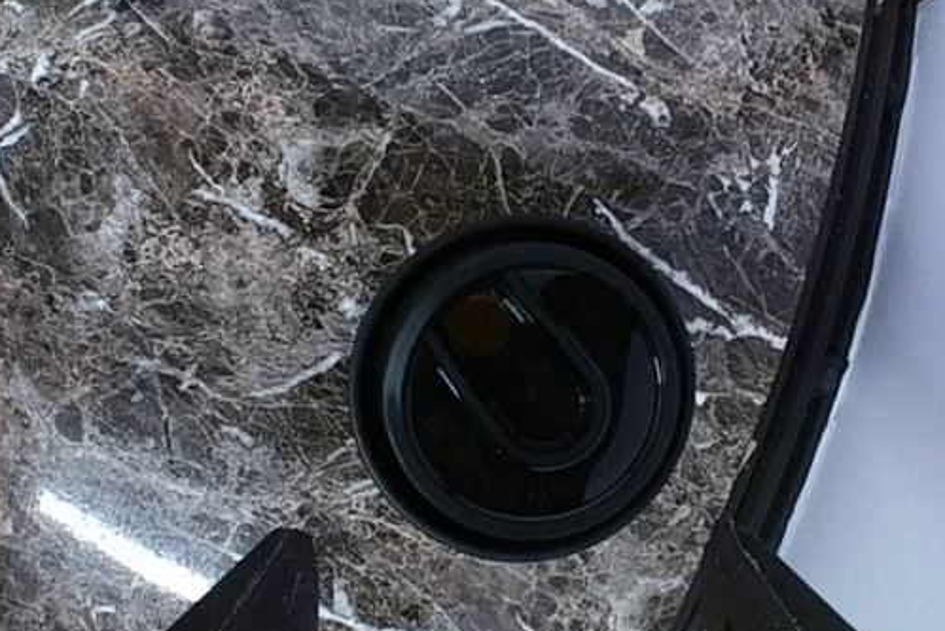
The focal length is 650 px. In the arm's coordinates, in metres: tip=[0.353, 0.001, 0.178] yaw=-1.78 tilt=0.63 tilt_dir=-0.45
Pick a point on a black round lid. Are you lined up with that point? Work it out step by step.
Black round lid: pixel (521, 368)
Where the gripper would land if lowered vertically: (472, 494)
Error right in the picture ≈ 0.011 m
Error up in the picture ≈ 0.030 m
Picture right, in the arm's axes = (cos(yaw), sin(yaw)) = (cos(-1.78), sin(-1.78)) = (-0.208, -0.978)
Picture up, in the arm's axes = (-sin(yaw), cos(yaw)) = (0.978, -0.208)
Move = error right · picture right + error up · picture up = 0.011 · (-0.208, -0.978) + 0.030 · (0.978, -0.208) = (0.027, -0.017) m
New position = tip + move = (0.353, 0.001) + (0.027, -0.017) = (0.380, -0.016) m
Length of the move = √(0.027² + (-0.017)²) = 0.032 m
Lined up (within 0.02 m)? 0.032 ≥ 0.02, so no
